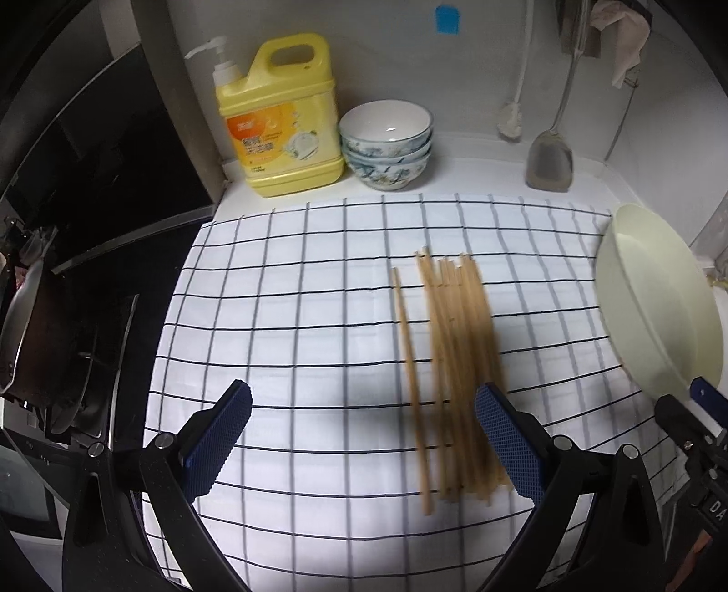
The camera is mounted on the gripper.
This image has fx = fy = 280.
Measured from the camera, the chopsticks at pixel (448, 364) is 0.236 m away.
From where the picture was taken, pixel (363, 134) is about 0.296 m away.
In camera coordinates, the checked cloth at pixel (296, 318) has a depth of 0.269 m.
